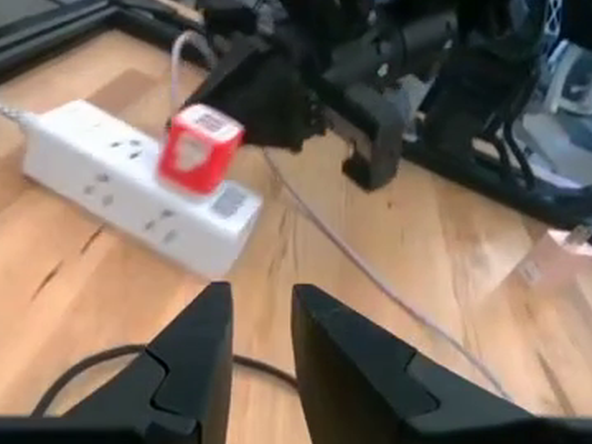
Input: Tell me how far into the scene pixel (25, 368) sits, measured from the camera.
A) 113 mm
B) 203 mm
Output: B)
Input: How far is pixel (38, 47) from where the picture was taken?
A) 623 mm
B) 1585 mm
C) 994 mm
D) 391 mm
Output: D)
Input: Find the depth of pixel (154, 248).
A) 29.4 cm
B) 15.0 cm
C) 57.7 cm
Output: A)
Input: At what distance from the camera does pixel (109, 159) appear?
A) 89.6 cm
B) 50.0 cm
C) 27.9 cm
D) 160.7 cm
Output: C)
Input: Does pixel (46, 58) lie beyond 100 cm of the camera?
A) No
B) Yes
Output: A)
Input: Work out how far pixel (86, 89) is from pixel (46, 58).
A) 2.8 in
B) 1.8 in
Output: B)
